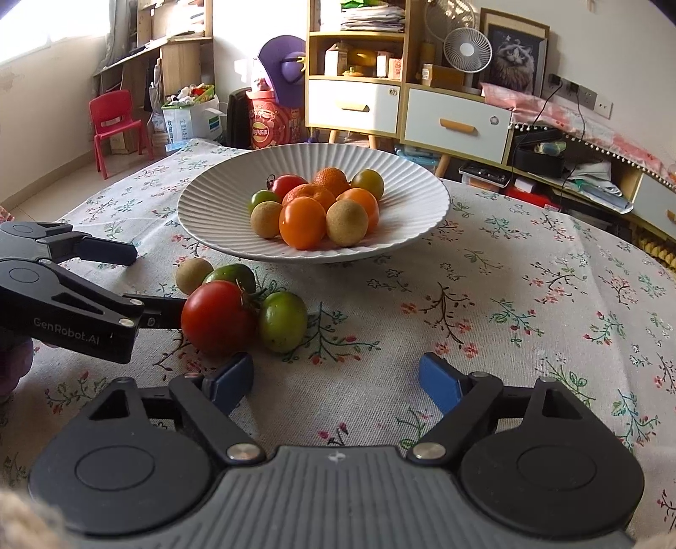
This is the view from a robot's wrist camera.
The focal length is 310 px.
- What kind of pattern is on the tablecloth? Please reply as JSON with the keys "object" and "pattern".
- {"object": "tablecloth", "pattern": "floral sprigs"}
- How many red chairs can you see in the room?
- There is one red chair.
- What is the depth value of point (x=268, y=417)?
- 13.5cm
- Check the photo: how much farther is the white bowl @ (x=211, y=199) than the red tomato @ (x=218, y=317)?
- 9.4cm
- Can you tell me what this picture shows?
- Black gripper jaws reach over a table where a white plate holds small round fruits, with more fruit in front of it and a room with cabinets, a fan and a chair behind.
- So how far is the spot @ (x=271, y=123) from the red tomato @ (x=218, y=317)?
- 134.4cm
